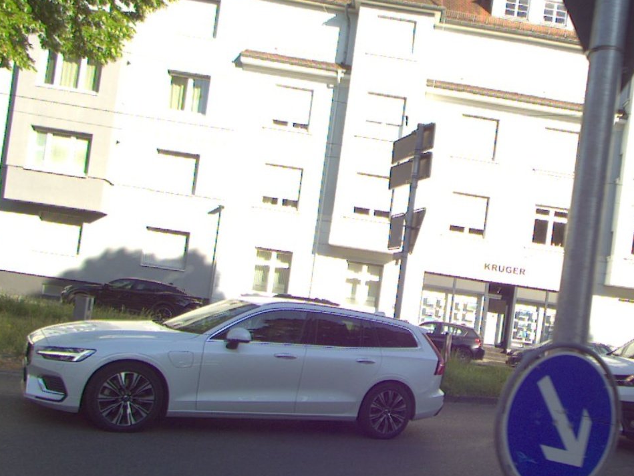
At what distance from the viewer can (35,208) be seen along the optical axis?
28.9m

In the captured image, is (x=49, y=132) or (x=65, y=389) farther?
(x=49, y=132)

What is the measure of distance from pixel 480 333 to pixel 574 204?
6647 mm

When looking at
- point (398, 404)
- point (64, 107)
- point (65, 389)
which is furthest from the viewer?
point (64, 107)

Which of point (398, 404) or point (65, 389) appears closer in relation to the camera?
point (65, 389)

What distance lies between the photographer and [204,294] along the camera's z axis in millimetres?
27864

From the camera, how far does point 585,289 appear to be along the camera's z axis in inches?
1041

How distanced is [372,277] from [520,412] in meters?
16.5

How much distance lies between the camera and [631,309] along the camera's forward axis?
2630 cm

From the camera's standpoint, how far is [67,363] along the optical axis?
20.9ft

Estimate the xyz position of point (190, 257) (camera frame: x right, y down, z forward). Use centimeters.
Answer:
(-503, 81, 2810)

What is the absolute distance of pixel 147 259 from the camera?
28.5 meters

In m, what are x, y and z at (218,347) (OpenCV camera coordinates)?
(-0.98, 1.07, 6.87)

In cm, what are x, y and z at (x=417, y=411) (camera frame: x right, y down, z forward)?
(121, 201, 772)

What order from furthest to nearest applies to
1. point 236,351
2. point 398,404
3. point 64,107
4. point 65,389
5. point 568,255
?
point 64,107 > point 568,255 > point 398,404 > point 236,351 > point 65,389

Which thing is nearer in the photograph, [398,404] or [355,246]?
[398,404]

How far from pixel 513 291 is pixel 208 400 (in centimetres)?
2252

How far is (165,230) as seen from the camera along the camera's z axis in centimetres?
2854

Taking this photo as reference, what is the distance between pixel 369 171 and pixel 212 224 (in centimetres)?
674

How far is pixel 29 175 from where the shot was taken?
28229 millimetres

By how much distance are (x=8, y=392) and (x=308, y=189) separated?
68.6 feet

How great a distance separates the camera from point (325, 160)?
2815 centimetres

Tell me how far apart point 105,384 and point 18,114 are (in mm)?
24740
